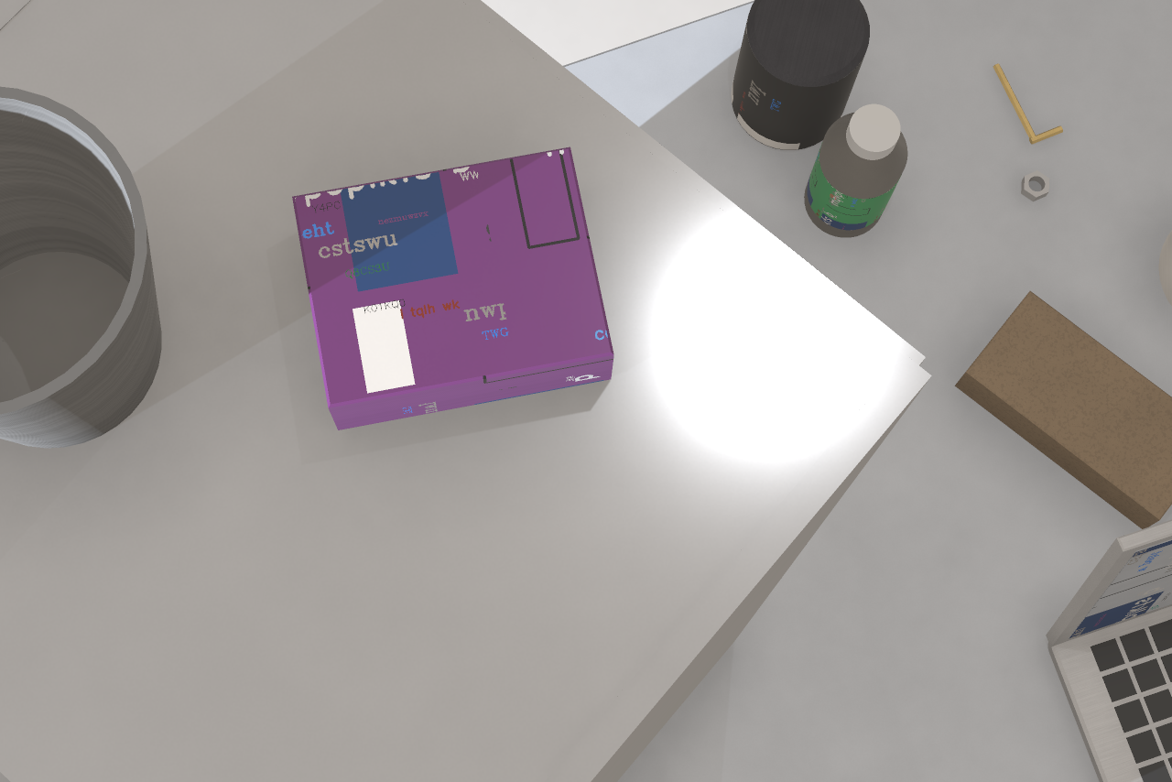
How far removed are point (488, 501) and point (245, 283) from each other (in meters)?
0.10

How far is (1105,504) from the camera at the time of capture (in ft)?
3.94

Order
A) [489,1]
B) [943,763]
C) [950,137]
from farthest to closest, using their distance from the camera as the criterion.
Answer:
1. [489,1]
2. [950,137]
3. [943,763]

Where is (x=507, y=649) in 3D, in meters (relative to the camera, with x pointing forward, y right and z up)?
(0.551, -0.022, -0.074)

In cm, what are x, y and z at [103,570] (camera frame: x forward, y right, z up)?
(55.4, -13.8, -5.1)

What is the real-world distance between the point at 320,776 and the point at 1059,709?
2.386ft

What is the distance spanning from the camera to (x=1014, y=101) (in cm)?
126.2

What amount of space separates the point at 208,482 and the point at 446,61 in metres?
0.15

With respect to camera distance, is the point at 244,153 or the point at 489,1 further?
the point at 489,1

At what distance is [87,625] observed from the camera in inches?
21.65

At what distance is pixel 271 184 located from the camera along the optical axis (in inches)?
23.01

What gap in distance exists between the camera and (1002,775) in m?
1.16

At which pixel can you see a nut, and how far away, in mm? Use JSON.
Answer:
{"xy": [1040, 180], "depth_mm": 1248}

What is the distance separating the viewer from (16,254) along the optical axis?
0.57m

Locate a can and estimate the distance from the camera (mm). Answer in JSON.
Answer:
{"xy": [797, 69], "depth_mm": 1150}

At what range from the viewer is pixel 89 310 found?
569 millimetres

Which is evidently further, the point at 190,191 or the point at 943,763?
the point at 943,763

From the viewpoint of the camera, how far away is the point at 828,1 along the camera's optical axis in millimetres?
1161
